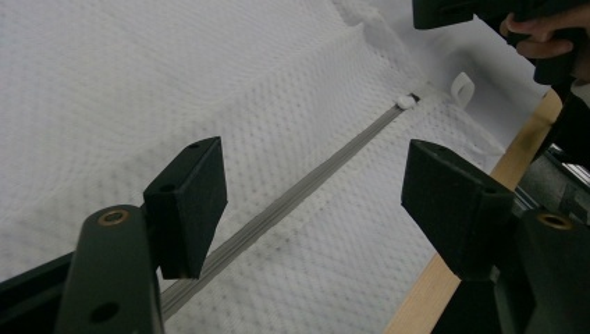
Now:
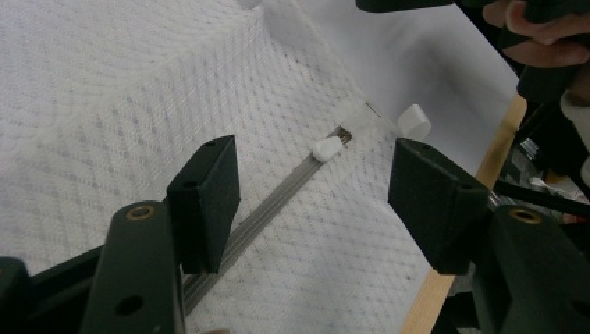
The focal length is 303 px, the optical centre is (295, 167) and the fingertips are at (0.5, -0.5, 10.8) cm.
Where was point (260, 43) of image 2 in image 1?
[360, 45]
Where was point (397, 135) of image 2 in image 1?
[450, 100]
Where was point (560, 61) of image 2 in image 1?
[555, 52]
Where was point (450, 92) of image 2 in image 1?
[486, 84]
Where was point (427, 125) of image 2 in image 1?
[472, 86]
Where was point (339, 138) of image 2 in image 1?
[413, 97]
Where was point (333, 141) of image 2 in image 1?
[409, 99]
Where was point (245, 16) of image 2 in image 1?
[350, 29]
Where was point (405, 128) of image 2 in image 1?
[456, 89]
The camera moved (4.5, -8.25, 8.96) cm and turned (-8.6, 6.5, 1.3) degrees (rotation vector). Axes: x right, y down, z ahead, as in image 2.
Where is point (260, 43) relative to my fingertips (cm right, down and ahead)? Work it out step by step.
Match in image 1: (360, 45)
Lens distortion: small
Corrected for the turn = (360, 45) rotated by (8.6, -6.5, -1.3) degrees = (325, -10)
Shift in x = 325 - 260 = 65 px
Pixels from centre = 325 - 295 = 30 px
Depth = (focal length * move right - pixels from centre * move ahead) / shift = (303 * 4.5 - 30 * 8.96) / 65 = (1363.5 - 268.8) / 65 = 1094.7 / 65 = 16.8 cm
Right of the camera = (x - centre x) * depth / focal length = (260 - 295) * 16.8 / 303 = -1.9 cm
Down from the camera = (y - centre y) * depth / focal length = (43 - 167) * 16.8 / 303 = -6.9 cm
From the fingertips = (right, down, depth) - fingertips = (-1.9, -6.9, 16.8) - (0.5, -0.5, 10.8) = (-2.4, -6.4, 6.0) cm
Is that point where the fingertips would close? no
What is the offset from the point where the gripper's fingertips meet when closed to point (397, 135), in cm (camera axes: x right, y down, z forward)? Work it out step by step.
Match in image 1: (450, 100)
Lens distortion: small
Corrected for the turn = (450, 100) rotated by (8.6, -6.5, -1.3) degrees = (413, 52)
Shift in y = 52 - 135 = -83 px
Pixels from centre = 52 - 167 = -115 px
Depth = (focal length * move down - pixels from centre * move ahead) / shift = (303 * (-8.25) - (-115) * 8.96) / (-83) = (-2499.75 - (-1030.4)) / (-83) = -1469.35 / (-83) = 17.7 cm
Right of the camera = (x - centre x) * depth / focal length = (397 - 295) * 17.7 / 303 = 6.0 cm
Down from the camera = (y - centre y) * depth / focal length = (135 - 167) * 17.7 / 303 = -1.9 cm
From the fingertips = (right, down, depth) - fingertips = (6.0, -1.9, 17.7) - (0.5, -0.5, 10.8) = (5.5, -1.4, 6.9) cm
Is that point where the fingertips would close? no
